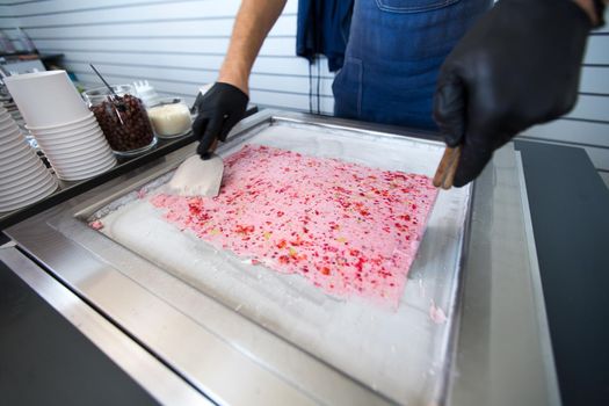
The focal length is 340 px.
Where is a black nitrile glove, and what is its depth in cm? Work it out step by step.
Position in the image: (217, 114)
Edge pixels: (197, 152), (234, 86)
Apparent span = √((234 − 197)² + (152 − 86)²) = 76 px
Real span ≈ 13.5 cm
Depth = focal length × real span ÷ apparent span = 340 × 13.5 ÷ 76 = 60.4 cm
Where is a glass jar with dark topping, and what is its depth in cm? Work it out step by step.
Position in the image: (122, 118)
Edge pixels: (99, 88), (144, 150)
Apparent span = √((144 − 99)² + (150 − 88)²) = 77 px
Real span ≈ 14.2 cm
Depth = focal length × real span ÷ apparent span = 340 × 14.2 ÷ 77 = 62.7 cm
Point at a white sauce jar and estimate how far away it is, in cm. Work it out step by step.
Position in the image: (169, 117)
Edge pixels: (149, 113), (191, 123)
Apparent span = √((191 − 149)² + (123 − 113)²) = 43 px
Real span ≈ 9.4 cm
Depth = focal length × real span ÷ apparent span = 340 × 9.4 ÷ 43 = 74.3 cm
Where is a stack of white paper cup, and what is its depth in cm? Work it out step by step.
Position in the image: (62, 124)
Edge pixels: (24, 74), (98, 174)
Apparent span = √((98 − 24)² + (174 − 74)²) = 124 px
Real span ≈ 19.7 cm
Depth = focal length × real span ÷ apparent span = 340 × 19.7 ÷ 124 = 54.0 cm
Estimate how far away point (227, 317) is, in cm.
37.0
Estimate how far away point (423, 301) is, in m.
0.397
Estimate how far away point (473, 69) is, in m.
0.335
